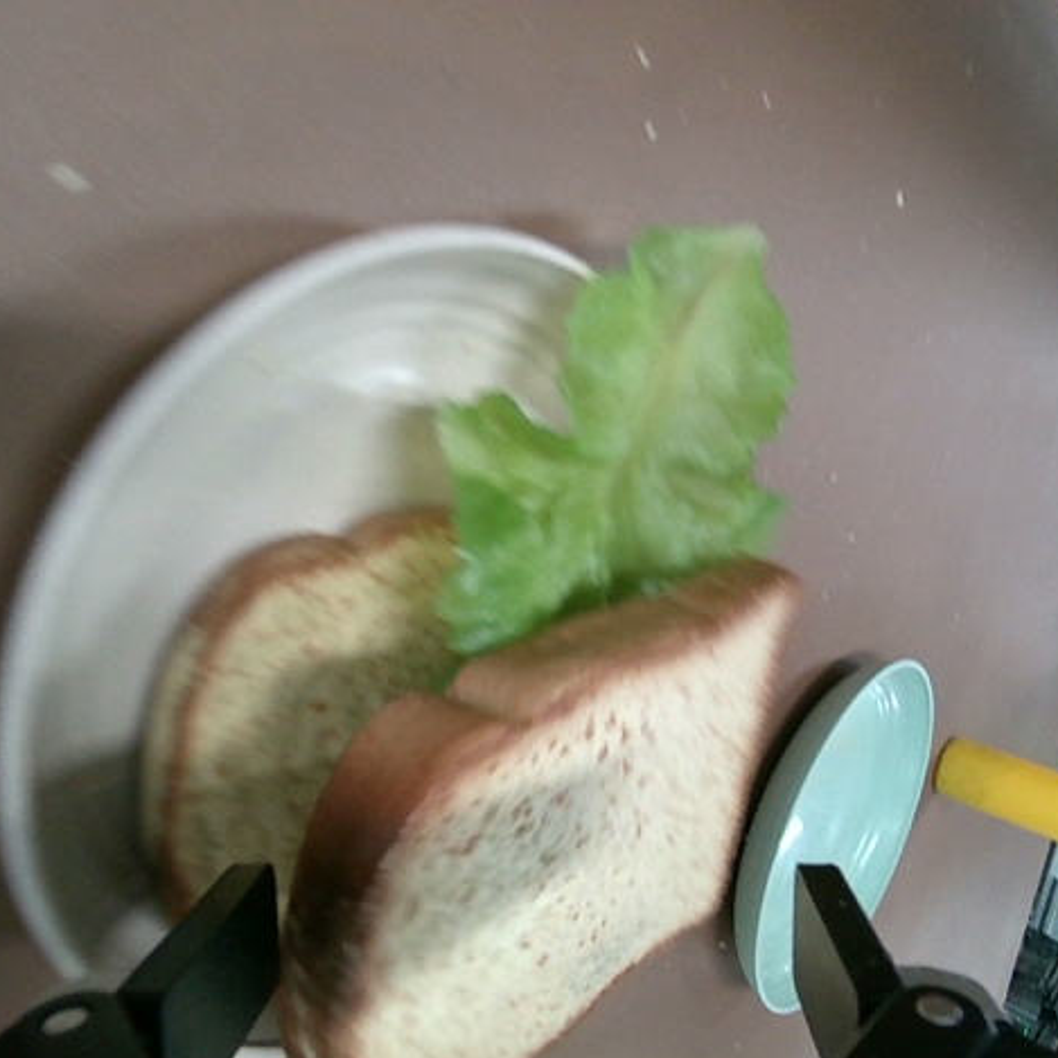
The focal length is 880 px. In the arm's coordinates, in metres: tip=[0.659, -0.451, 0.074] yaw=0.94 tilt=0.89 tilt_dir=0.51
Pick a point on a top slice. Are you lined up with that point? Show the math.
Top slice: pixel (542, 869)
Spot straight below the gripper: (520, 869)
Offset right in the picture ≈ 0.006 m
Offset up in the picture ≈ -0.004 m
Picture right, in the arm's axes = (cos(yaw), sin(yaw)) = (cos(0.94), sin(0.94)) = (0.590, 0.808)
Picture up, in the arm's axes = (-sin(yaw), cos(yaw)) = (-0.808, 0.590)
Move = offset right × picture right + offset up × picture up = 0.006 × (0.590, 0.808) + (-0.004) × (-0.808, 0.590) = (0.007, 0.002) m
Target = tip + move = (0.659, -0.451) + (0.007, 0.002) = (0.666, -0.449) m
Distance to move = √(0.007² + 0.002²) = 0.007 m
Lined up (within 0.02 m)? 0.007 < 0.02, so yes
